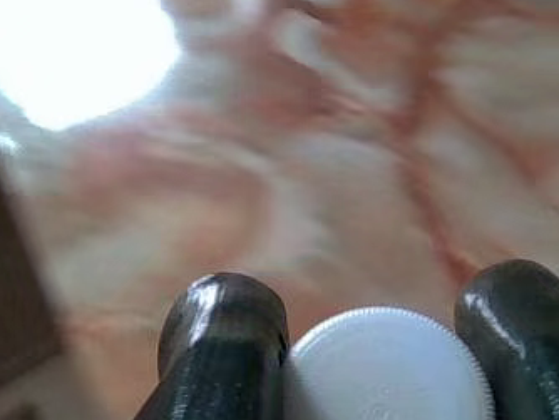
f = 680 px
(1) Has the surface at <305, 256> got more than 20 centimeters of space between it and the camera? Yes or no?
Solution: Yes
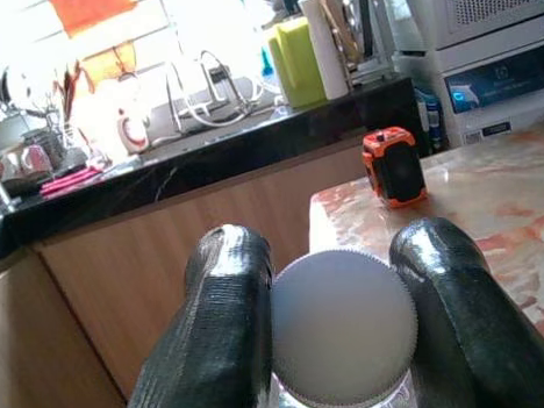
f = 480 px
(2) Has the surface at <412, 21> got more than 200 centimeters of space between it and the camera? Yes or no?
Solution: No
